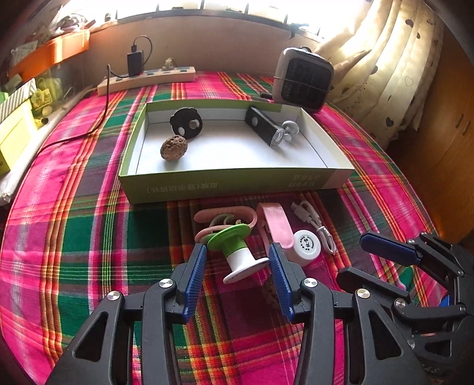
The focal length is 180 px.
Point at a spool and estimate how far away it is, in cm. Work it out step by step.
Pixel: (227, 241)
Edge pixels: (226, 228), (248, 276)
Apparent size = √((248 − 226)² + (276 − 228)²) = 53 px
True size ≈ 3.4 cm
Distance from the camera = focal length × true size ÷ apparent size = 180 × 3.4 ÷ 53 = 11.5 cm
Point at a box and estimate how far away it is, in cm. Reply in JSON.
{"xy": [226, 160], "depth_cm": 20.1}
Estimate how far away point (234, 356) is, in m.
0.092
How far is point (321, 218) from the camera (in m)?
0.178
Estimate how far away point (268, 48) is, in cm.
44.7
